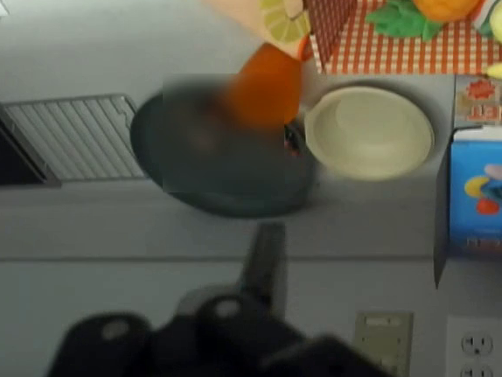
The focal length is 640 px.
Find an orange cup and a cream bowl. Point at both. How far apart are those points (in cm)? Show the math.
Orange cup: at (267, 87), depth ≈ 72.1 cm
Cream bowl: at (371, 137), depth ≈ 83.8 cm
Offset across the image ≈ 13.5 cm
Depth offset = 83.8 - 72.1 = 11.7 cm
Distance = sqrt(offset across the image^2 + depth offset^2) = sqrt(13.5^2 + 11.7^2) = 17.9 cm
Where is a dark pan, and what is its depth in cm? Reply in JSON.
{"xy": [240, 175], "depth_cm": 92.8}
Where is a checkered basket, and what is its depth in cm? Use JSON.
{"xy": [361, 57], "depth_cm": 63.8}
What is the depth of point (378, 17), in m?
0.63
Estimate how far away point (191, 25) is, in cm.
76.1
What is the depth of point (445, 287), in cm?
82.0
